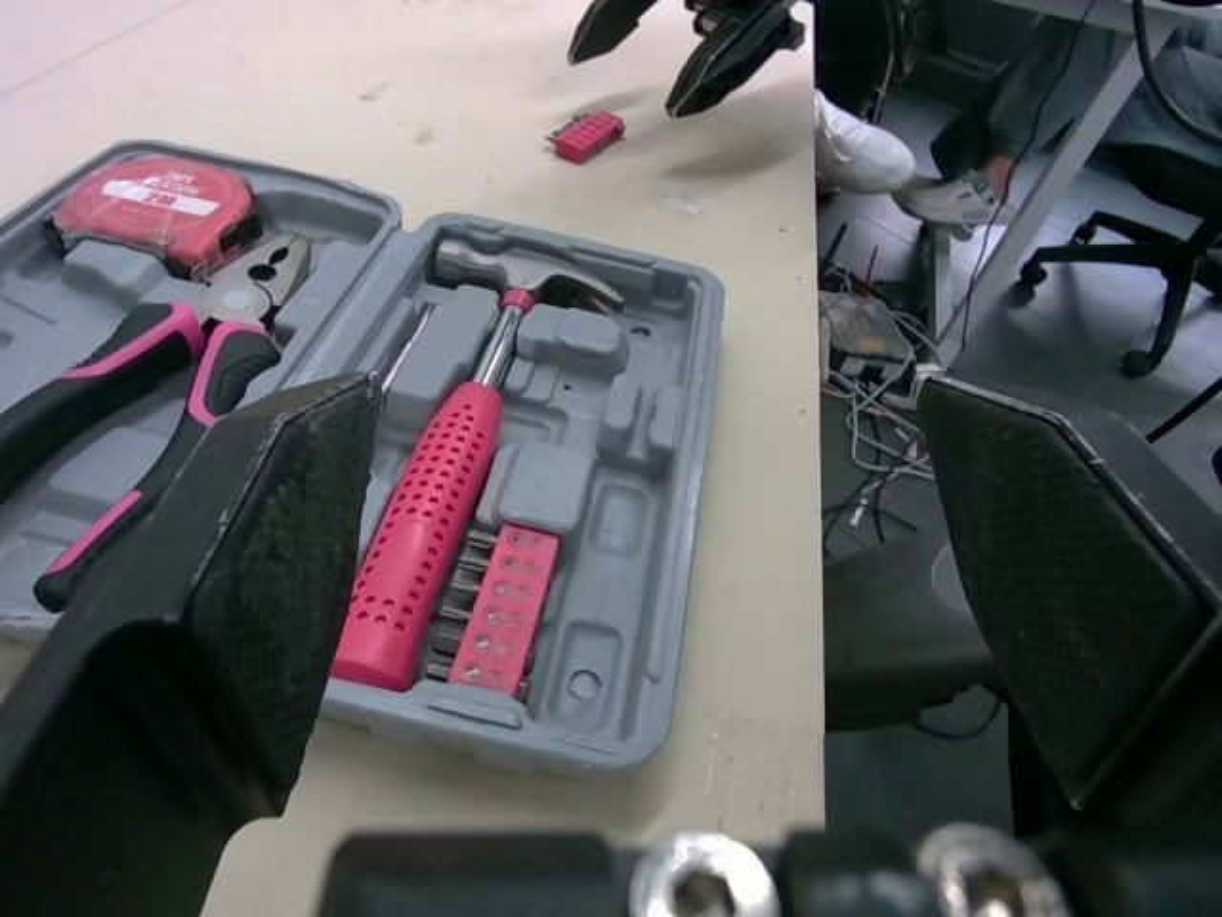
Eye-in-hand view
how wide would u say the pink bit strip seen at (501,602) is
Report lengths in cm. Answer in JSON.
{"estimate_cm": 1.7}

